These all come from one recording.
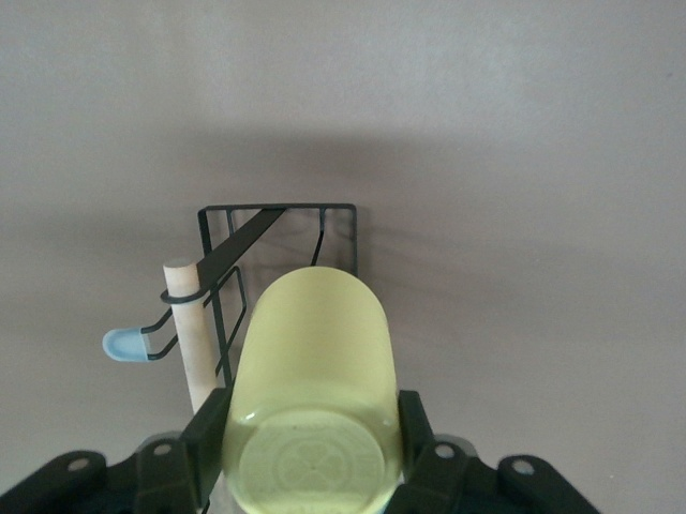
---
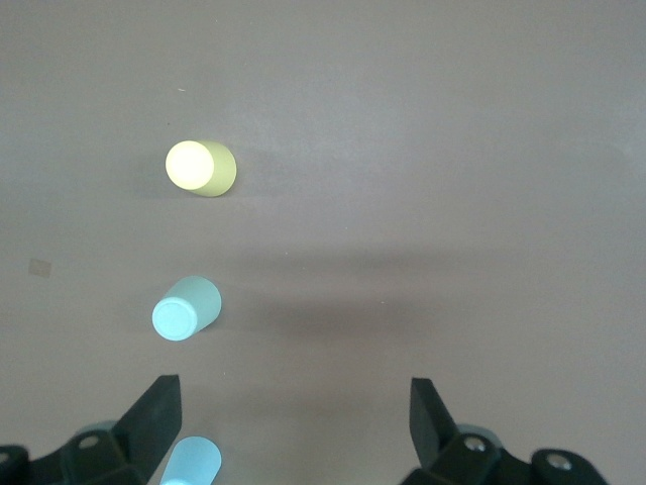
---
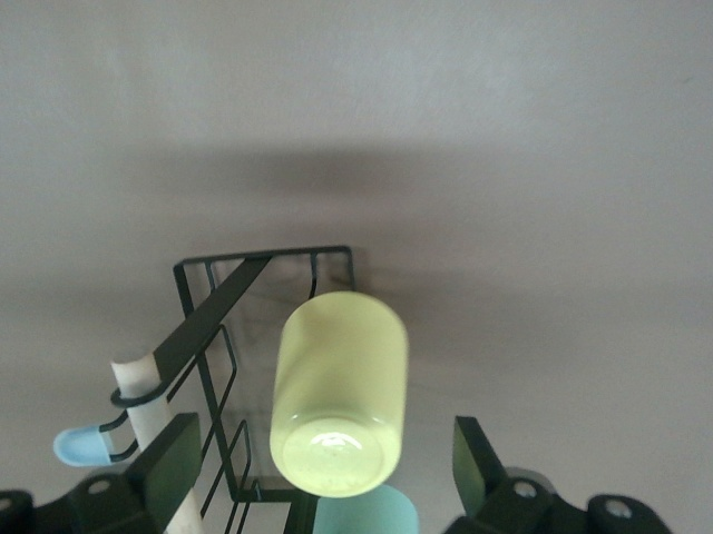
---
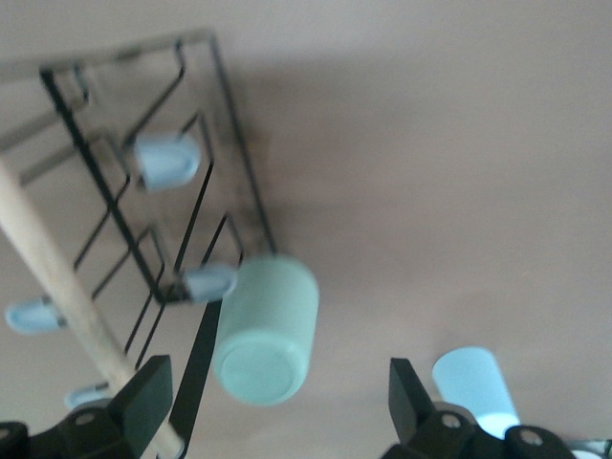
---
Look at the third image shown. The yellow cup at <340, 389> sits 0.192 meters from the camera.
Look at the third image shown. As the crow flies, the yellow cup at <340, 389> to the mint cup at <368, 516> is 0.134 meters.
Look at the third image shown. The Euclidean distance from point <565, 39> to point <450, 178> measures 0.107 meters.
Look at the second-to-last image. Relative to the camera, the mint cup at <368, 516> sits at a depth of 0.275 meters.
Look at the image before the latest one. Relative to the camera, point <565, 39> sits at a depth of 0.261 meters.
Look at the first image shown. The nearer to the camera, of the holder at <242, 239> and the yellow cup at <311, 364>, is the yellow cup.
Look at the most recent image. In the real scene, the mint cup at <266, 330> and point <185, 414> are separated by 0.078 meters, point to point.
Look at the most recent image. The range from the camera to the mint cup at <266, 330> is 0.240 meters.
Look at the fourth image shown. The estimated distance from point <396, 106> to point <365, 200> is 0.084 meters.
